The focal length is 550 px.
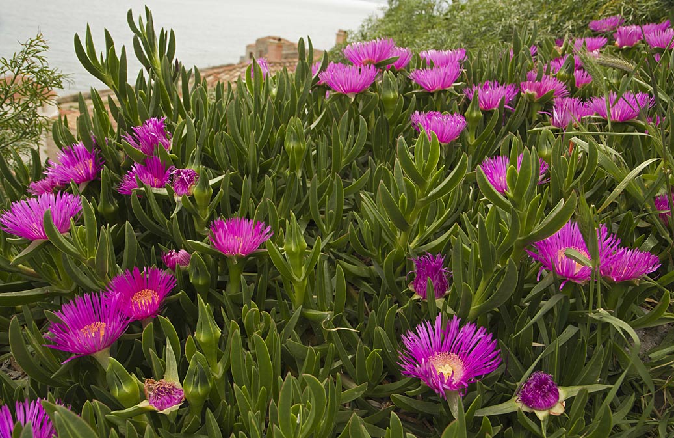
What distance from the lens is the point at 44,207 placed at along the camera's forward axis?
518 mm

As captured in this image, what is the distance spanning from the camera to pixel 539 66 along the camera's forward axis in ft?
3.05

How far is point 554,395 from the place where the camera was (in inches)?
16.5

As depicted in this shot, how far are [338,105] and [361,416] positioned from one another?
21.3 inches

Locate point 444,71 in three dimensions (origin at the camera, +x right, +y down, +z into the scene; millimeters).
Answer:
(161, -222, 821)

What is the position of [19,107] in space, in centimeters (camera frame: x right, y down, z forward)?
(-62, -22, 107)

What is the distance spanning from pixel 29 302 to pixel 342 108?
0.53m

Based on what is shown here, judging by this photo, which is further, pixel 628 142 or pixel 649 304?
pixel 628 142

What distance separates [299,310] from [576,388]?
0.24 meters

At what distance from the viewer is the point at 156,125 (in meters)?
0.69

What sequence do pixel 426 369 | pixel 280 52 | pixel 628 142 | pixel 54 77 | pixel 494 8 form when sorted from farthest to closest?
1. pixel 280 52
2. pixel 494 8
3. pixel 54 77
4. pixel 628 142
5. pixel 426 369

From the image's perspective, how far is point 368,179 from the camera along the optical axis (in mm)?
717

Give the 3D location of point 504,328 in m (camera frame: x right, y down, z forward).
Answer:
(0.16, 0.11, 0.53)

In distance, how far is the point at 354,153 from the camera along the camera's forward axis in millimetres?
728

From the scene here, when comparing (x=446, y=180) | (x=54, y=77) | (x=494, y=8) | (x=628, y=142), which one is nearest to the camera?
(x=446, y=180)

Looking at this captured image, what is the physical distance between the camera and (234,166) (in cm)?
72

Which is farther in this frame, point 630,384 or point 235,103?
point 235,103

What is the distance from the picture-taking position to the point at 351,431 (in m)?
0.37

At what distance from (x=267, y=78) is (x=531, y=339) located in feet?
1.92

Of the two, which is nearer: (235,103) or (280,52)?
(235,103)

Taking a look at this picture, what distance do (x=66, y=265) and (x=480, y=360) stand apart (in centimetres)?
39

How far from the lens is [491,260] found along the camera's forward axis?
0.46m

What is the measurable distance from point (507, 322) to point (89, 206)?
0.40m
